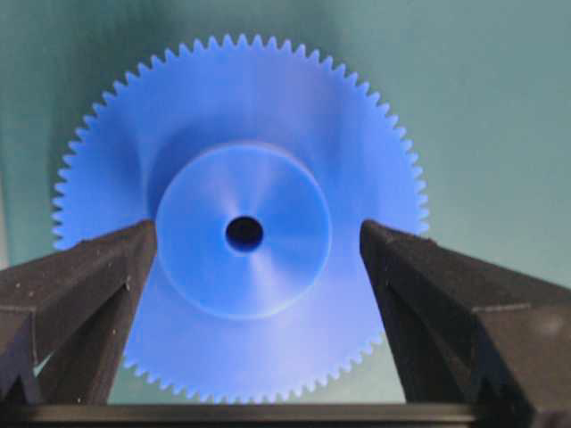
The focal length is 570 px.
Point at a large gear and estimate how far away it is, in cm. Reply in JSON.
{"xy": [241, 223], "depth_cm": 19.4}
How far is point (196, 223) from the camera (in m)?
0.186
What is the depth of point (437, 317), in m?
0.112
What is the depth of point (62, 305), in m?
0.102
